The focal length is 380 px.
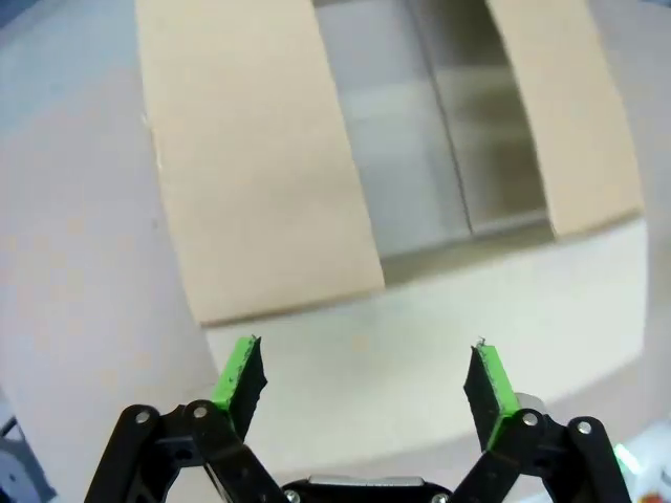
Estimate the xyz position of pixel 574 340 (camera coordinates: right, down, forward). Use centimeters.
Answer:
(18.7, 6.5, 25.3)

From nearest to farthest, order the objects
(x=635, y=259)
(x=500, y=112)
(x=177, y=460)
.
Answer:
1. (x=177, y=460)
2. (x=635, y=259)
3. (x=500, y=112)

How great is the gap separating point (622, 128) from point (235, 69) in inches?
11.56

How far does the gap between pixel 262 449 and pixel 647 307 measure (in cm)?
47.1

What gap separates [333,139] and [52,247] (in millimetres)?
323

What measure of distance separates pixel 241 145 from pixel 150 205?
6.29 inches

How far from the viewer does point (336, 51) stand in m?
0.32

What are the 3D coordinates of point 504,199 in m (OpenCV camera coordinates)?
(0.160, -0.055, 0.334)

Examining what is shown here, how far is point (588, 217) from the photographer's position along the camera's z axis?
0.745 feet

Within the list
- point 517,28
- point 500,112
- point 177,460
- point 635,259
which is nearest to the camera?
point 177,460

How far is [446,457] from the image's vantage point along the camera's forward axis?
371 millimetres

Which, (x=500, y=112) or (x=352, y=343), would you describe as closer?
(x=352, y=343)

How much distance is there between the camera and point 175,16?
20.7cm

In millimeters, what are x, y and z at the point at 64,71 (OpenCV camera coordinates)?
(-296, -203, 303)

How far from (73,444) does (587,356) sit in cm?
56.5

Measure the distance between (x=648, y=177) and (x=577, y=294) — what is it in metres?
0.26

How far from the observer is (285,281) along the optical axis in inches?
9.24

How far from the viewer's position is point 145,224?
330 millimetres

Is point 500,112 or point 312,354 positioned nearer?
point 312,354

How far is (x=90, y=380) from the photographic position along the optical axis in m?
0.34

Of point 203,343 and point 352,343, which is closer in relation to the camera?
point 352,343

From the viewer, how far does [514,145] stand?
1.081ft

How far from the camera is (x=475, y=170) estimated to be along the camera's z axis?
0.33 meters
